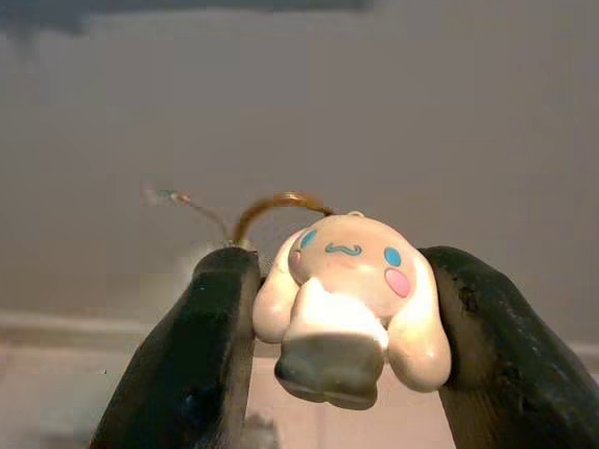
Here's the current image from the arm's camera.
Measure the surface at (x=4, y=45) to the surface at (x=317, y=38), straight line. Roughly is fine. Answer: 10 inches
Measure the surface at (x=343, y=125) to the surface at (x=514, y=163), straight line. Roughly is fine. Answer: 7 inches
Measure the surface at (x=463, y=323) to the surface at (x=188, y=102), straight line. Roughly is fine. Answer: 14 inches
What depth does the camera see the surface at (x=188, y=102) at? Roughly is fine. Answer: 14 inches
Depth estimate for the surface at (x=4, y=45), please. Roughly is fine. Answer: 13 inches
